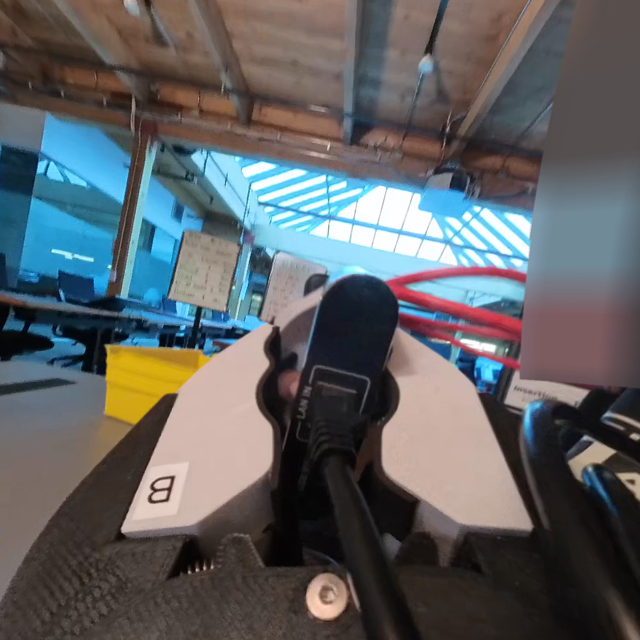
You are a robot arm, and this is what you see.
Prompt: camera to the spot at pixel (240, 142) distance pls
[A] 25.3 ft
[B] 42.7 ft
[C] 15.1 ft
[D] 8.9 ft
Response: [C] 15.1 ft

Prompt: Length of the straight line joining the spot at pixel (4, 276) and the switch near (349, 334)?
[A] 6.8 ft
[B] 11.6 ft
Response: [B] 11.6 ft

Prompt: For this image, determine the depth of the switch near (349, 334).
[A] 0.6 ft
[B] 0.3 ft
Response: [B] 0.3 ft

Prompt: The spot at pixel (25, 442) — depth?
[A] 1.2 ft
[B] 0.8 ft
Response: [A] 1.2 ft

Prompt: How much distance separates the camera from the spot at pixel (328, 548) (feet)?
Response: 0.3 ft

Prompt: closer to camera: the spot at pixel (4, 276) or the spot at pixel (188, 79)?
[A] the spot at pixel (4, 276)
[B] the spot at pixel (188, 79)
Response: [A] the spot at pixel (4, 276)

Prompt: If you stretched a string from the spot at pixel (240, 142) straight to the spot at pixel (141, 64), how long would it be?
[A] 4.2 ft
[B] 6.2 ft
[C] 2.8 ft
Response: [A] 4.2 ft

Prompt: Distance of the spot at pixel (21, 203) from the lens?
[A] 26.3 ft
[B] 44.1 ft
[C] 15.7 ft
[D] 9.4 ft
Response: [C] 15.7 ft

